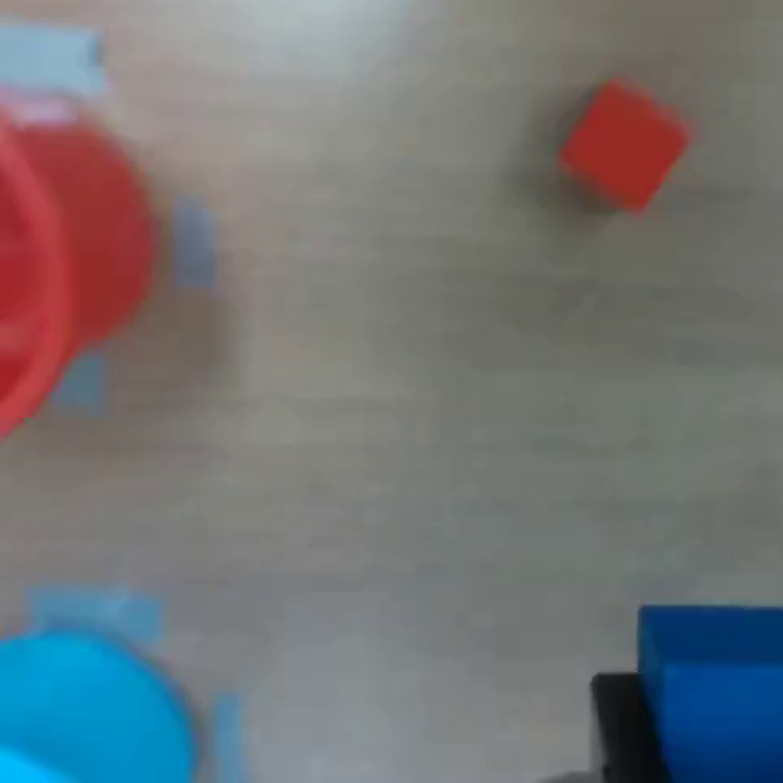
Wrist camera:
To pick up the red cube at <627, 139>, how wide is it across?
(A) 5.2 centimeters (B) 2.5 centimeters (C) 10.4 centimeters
(B) 2.5 centimeters
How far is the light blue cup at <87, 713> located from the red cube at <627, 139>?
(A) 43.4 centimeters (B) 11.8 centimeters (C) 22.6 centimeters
(C) 22.6 centimeters
